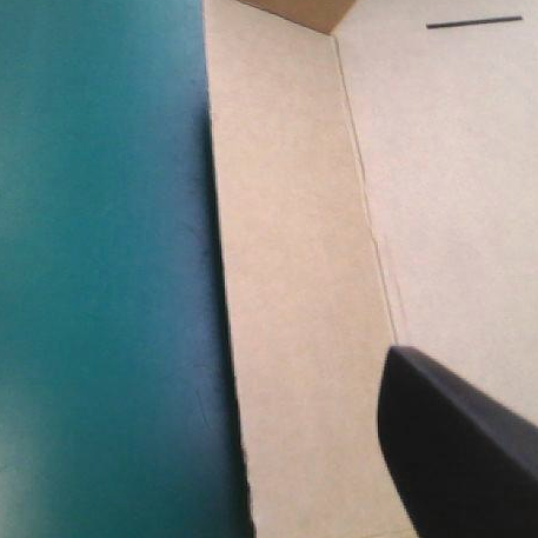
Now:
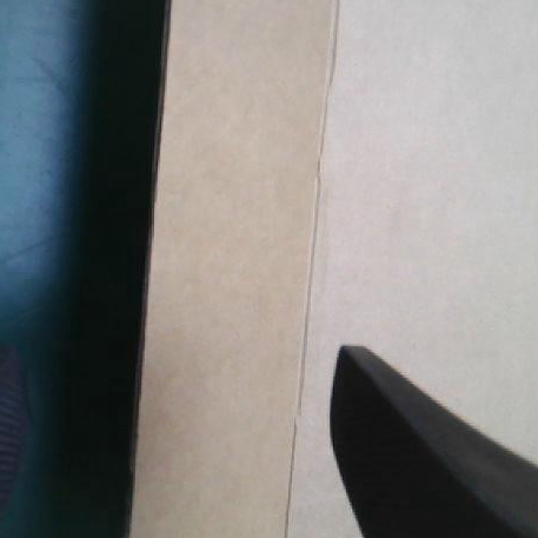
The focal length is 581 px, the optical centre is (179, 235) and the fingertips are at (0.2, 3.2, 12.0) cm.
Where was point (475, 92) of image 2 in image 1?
[495, 153]
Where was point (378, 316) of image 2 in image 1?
[464, 329]
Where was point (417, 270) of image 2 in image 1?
[489, 288]
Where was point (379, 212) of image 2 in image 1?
[436, 253]
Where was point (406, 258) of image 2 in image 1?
[474, 281]
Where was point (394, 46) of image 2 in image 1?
[410, 146]
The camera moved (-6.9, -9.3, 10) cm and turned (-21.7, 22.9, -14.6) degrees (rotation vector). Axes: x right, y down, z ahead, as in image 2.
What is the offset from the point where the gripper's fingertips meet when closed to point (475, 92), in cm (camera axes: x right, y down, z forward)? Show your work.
In image 1: (495, 153)
Lens distortion: small
Without the rotation = (495, 153) rotated by (21.7, -22.9, 14.6) degrees = (291, -12)
Shift in x = 291 - 475 = -184 px
Pixels from centre = 291 - 179 = 112 px
Depth = (focal length · move right - pixels from centre · move ahead) / shift = (581 · (-6.9) - 112 · 10) / (-184) = (-4008.9 - 1120) / (-184) = -5128.9 / (-184) = 27.9 cm
Right of the camera ≈ 14.0 cm
Down from the camera ≈ -6.8 cm
From the fingertips = (right, down, depth) - fingertips = (14.0, -6.8, 27.9) - (0.2, 3.2, 12.0) = (13.8, -10.0, 15.9) cm
Would closing now pinch that exact spot? no
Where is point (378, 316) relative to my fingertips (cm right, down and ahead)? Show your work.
In image 1: (464, 329)
Lens distortion: small
Without the rotation = (464, 329) rotated by (21.7, -22.9, 14.6) degrees = (209, 142)
Shift in y = 142 - 316 = -174 px
Pixels from centre = 142 - 235 = -93 px
Depth = (focal length · move down - pixels from centre · move ahead) / shift = (581 · (-9.3) - (-93) · 10) / (-174) = (-5403.3 - (-930)) / (-174) = -4473.3 / (-174) = 25.7 cm
Right of the camera = (x - centre x) · depth / focal length = (378 - 179) · 25.7 / 581 = 8.8 cm
Down from the camera = (y - centre y) · depth / focal length = (316 - 235) · 25.7 / 581 = 3.6 cm
From the fingertips = (right, down, depth) - fingertips = (8.8, 3.6, 25.7) - (0.2, 3.2, 12.0) = (8.6, 0.4, 13.7) cm
Would closing now pinch that exact spot? no
